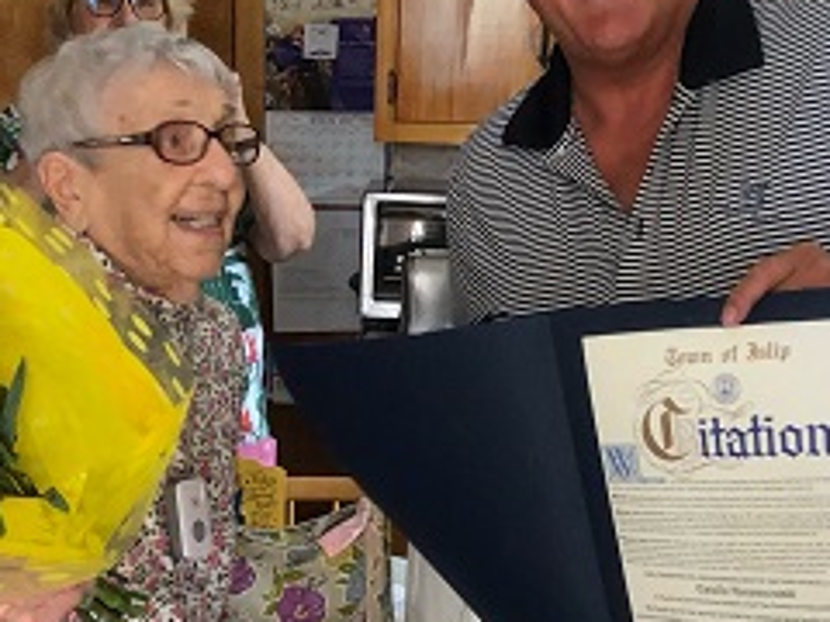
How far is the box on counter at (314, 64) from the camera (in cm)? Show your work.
Endpoints: (266, 64), (375, 64)
Physical size ≈ 26.8 cm
Apparent size = 375 − 266 = 109 px
Focal length ≈ 1610 px
Depth = focal length × physical size ÷ apparent size = 1610 × 26.8 ÷ 109 = 395.9 cm
